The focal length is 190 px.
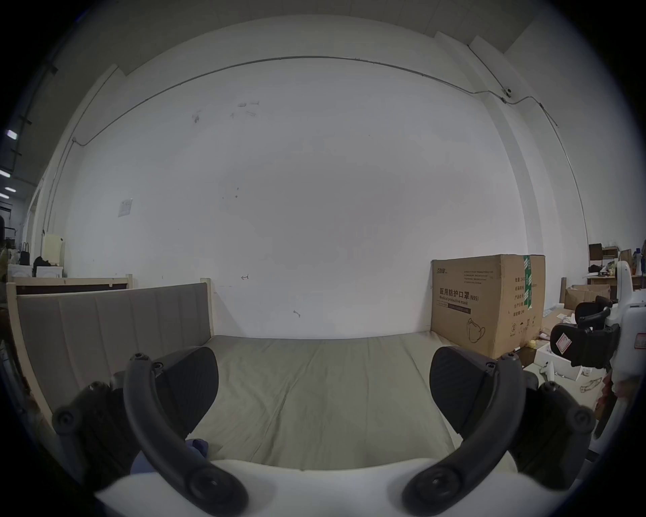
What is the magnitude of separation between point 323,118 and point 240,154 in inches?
27.26

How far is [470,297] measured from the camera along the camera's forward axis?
2.621 feet

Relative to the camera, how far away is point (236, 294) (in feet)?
3.75

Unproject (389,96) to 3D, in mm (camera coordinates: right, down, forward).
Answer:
(607, -1493, 1268)

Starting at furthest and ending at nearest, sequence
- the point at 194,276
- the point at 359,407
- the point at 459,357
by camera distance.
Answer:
the point at 194,276
the point at 359,407
the point at 459,357

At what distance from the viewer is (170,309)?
695 mm

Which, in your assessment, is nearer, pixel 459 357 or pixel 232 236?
pixel 459 357

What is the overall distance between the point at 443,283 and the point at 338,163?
1.07 meters

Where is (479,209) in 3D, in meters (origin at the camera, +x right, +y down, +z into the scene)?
(1.320, -0.422, 1.229)

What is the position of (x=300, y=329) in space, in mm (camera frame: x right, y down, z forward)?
(-142, 438, 1143)

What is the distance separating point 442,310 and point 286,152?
1.50 m

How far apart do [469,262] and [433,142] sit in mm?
1103

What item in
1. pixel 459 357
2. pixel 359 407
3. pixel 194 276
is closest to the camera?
pixel 459 357

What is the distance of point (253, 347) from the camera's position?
960mm

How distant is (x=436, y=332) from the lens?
108.5 centimetres

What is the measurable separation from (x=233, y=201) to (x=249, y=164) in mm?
298

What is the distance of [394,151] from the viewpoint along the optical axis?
1.23 meters

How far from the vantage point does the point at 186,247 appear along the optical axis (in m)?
1.14

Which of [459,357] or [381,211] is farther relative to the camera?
[381,211]

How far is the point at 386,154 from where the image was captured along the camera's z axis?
1.23m

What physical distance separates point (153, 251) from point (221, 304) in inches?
29.80

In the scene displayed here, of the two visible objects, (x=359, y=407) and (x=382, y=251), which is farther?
(x=382, y=251)

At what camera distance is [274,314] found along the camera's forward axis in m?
1.14
